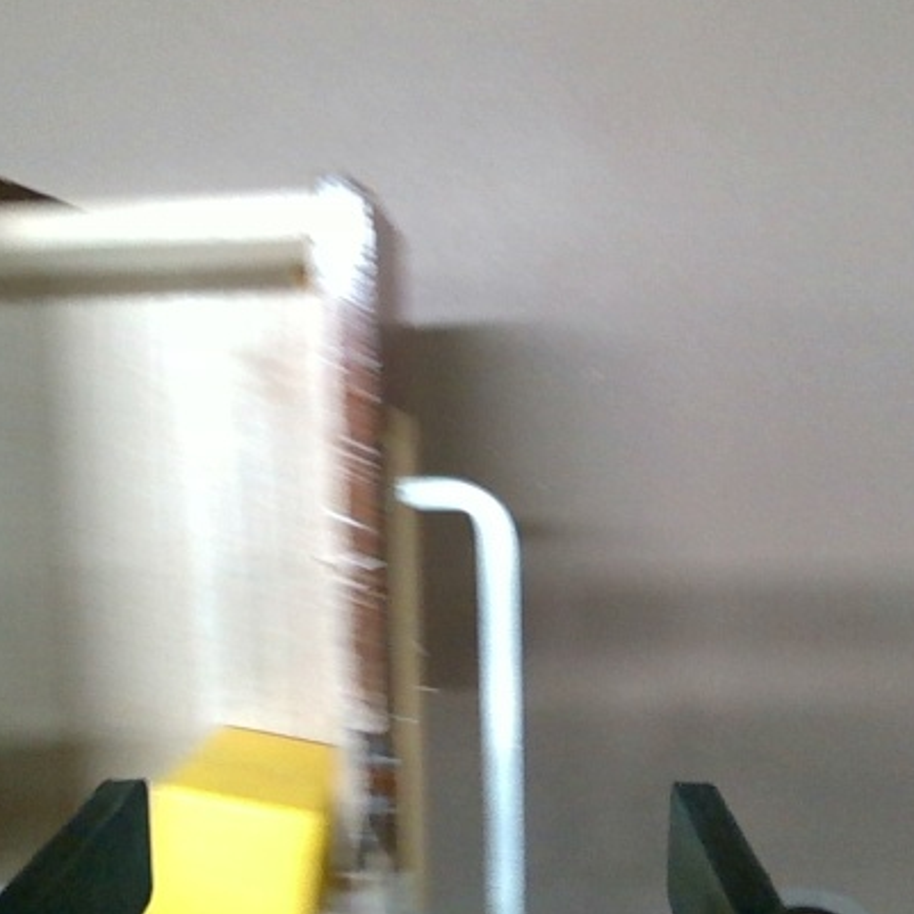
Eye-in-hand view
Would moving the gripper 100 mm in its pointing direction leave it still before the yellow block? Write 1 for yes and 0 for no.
0
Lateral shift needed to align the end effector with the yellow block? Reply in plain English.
I'd say 54 mm left.
